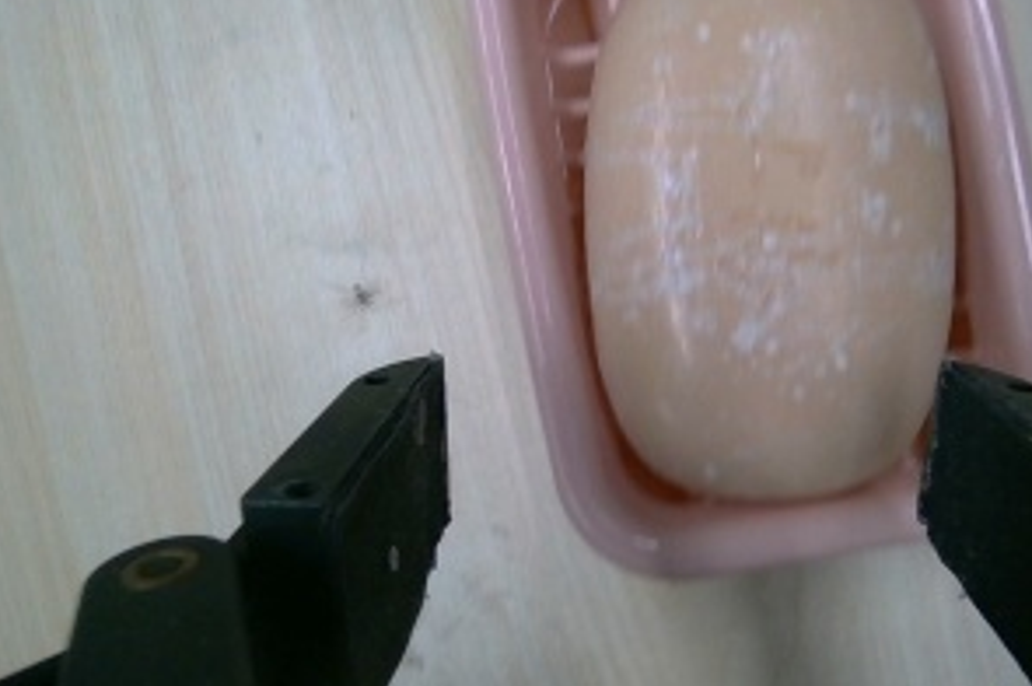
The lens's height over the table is 15.9 cm.
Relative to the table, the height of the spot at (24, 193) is 0.0 cm.
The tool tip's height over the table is 4.6 cm.
